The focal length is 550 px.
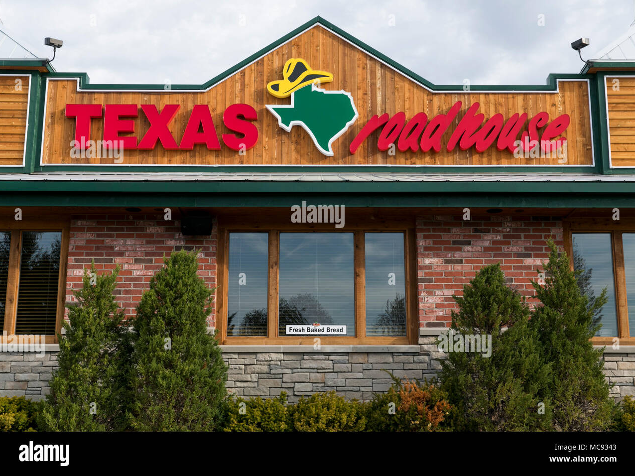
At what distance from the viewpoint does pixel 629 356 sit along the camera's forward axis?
26.3 ft

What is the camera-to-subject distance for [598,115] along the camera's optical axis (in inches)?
361

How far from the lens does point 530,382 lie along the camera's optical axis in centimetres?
678

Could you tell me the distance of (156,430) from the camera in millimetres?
6462

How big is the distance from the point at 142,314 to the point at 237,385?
1.85 meters

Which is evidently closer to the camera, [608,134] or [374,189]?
[374,189]

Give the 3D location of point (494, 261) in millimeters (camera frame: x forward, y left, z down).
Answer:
(8288, -2645, 346)

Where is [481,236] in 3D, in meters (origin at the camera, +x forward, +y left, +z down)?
(8.36, -2.48, -0.02)

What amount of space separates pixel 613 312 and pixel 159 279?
6583 mm

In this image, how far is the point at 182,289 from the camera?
686cm

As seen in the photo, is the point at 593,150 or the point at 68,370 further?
the point at 593,150

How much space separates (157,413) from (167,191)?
289 centimetres

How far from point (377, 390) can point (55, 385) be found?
4.19 m

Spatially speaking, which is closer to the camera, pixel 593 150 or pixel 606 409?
pixel 606 409

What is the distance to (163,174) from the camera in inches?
345

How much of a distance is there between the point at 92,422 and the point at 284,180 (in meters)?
3.88

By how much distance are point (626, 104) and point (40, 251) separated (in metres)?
9.72

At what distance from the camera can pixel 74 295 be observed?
7.02m

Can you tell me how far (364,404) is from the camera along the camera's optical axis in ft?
24.4

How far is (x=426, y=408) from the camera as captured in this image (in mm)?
6738

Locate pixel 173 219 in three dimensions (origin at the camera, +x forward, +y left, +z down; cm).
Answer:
(838, 218, -27)
